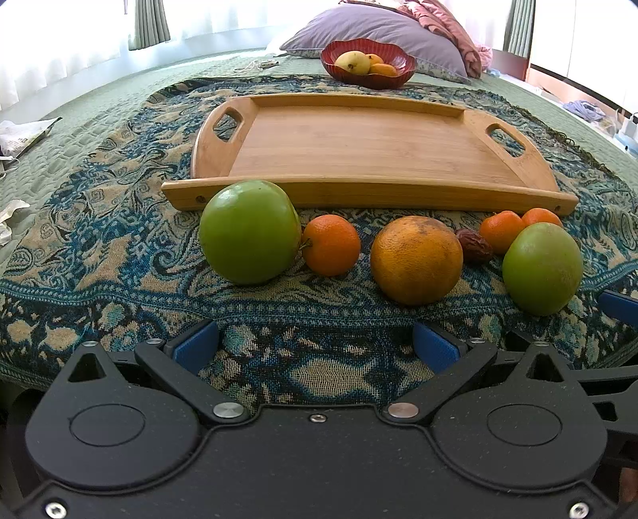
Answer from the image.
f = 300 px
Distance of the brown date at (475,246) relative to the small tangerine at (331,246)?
9.2 centimeters.
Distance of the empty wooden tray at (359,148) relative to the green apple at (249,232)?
18.5 centimeters.
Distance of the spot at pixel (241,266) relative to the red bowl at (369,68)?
56.8 centimeters.
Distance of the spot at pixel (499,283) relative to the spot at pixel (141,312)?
21.8 centimeters.
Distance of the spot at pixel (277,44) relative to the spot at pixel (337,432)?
123.7 centimeters.
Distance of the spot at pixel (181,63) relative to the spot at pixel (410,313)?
160.3 centimeters.
